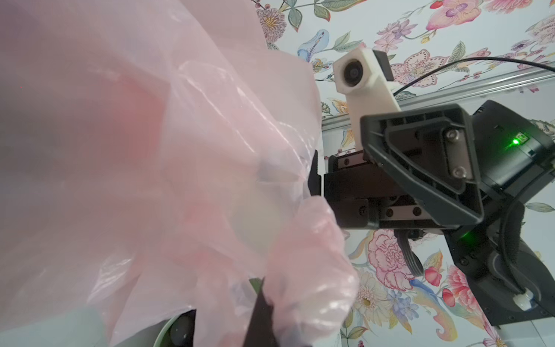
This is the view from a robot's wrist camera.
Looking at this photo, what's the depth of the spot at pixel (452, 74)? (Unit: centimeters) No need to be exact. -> 67 centimeters.
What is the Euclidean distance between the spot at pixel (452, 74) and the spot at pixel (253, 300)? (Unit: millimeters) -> 796 millimeters.
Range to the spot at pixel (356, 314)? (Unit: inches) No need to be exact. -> 31 inches.
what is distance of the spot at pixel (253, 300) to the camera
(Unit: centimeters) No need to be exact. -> 12 centimeters.
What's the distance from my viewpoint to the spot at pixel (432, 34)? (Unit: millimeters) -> 537 millimeters.
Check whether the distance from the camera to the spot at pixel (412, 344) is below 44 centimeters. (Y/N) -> N.
